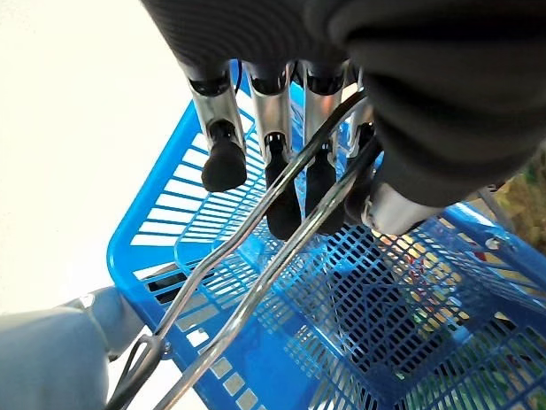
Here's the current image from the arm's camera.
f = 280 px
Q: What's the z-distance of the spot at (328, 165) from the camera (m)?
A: approximately 0.129 metres
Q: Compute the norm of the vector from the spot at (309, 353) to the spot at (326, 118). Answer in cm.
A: approximately 36.5 centimetres
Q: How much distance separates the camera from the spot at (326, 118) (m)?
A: approximately 0.123 metres
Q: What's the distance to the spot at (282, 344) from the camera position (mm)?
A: approximately 363 millimetres
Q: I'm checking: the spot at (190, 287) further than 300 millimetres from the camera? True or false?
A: false
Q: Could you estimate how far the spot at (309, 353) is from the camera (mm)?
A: approximately 386 millimetres
